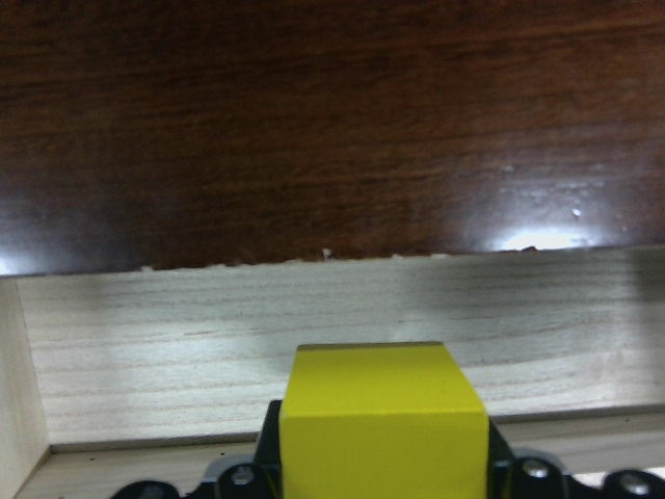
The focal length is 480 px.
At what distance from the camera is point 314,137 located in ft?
0.391

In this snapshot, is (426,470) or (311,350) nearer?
(426,470)

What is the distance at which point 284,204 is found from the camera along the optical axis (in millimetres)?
122

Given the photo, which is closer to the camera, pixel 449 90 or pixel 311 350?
pixel 449 90

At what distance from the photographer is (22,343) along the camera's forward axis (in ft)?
0.705

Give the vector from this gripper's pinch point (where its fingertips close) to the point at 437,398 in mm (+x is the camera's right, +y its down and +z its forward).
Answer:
(13, -21, -40)

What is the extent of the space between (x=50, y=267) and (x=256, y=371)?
12.2cm

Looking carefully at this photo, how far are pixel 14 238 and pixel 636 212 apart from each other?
15.9 centimetres

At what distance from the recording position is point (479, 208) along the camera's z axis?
12.3 cm

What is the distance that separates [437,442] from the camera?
115 mm

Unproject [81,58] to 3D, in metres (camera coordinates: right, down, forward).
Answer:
(-0.060, -0.046, 0.114)

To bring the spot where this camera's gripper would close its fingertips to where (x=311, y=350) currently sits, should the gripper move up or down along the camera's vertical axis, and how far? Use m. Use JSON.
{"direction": "up", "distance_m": 0.026}

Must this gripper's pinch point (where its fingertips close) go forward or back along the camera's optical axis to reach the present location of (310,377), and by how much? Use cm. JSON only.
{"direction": "back", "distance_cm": 2.7}

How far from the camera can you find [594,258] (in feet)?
0.724

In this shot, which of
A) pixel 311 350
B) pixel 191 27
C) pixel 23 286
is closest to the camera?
pixel 191 27

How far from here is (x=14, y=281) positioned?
0.699 feet

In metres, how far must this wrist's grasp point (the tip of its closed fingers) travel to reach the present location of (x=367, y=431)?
0.049

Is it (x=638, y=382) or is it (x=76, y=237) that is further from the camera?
(x=638, y=382)

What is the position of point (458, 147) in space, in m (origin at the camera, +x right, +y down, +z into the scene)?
(0.031, -0.026, 0.120)

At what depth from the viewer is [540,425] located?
0.231 metres

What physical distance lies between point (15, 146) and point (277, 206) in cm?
6.5

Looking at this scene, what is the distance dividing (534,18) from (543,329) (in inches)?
6.01

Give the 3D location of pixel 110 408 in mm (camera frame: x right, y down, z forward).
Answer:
(-106, 74, 227)

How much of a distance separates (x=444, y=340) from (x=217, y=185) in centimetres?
14.5

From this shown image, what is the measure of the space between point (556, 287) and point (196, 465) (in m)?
0.183

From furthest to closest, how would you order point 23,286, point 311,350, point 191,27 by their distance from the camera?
point 23,286 > point 311,350 > point 191,27

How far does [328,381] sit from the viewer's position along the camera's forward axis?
13.1cm
